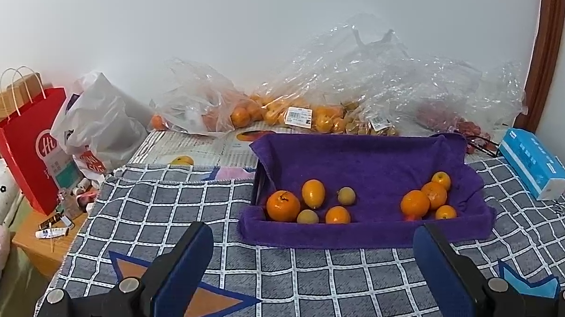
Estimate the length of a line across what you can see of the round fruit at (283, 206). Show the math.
Physical size ≈ 4.3 cm
Edge pixels: (266, 206), (300, 206)
Size in pixels = 300 - 266 = 34 px
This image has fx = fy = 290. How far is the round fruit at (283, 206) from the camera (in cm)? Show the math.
Depth = focal length · physical size / size in pixels = 290 · 4.3 / 34 = 36.7 cm
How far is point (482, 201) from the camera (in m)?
0.367
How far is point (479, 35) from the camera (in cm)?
58.5
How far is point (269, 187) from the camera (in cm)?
41.4
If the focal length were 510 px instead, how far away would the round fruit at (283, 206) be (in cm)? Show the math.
Depth = focal length · physical size / size in pixels = 510 · 4.3 / 34 = 64.5 cm
